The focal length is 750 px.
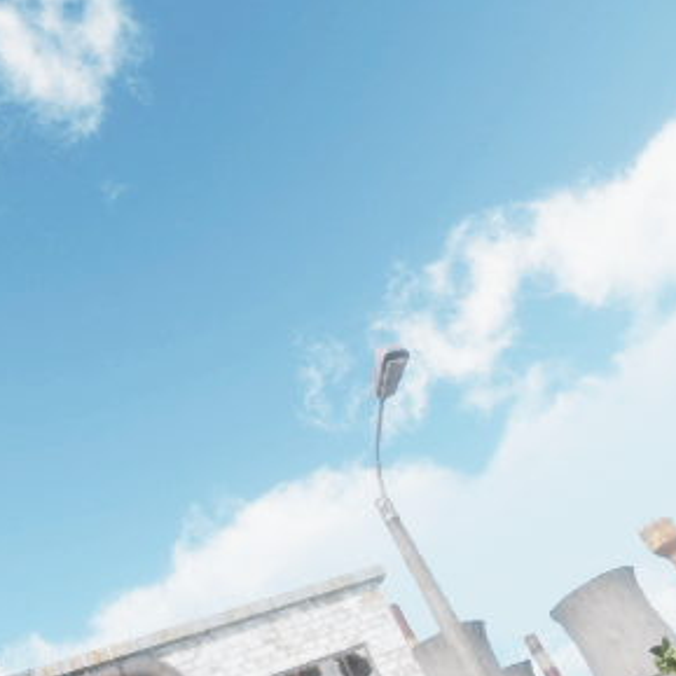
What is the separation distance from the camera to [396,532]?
11.8m

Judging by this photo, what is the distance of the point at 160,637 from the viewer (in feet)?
58.7

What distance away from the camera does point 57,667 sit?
1675cm

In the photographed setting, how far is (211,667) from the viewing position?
17925 mm

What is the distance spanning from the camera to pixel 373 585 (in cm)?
2081

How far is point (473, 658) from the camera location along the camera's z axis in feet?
34.4

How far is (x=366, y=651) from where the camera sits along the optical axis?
19.4 m
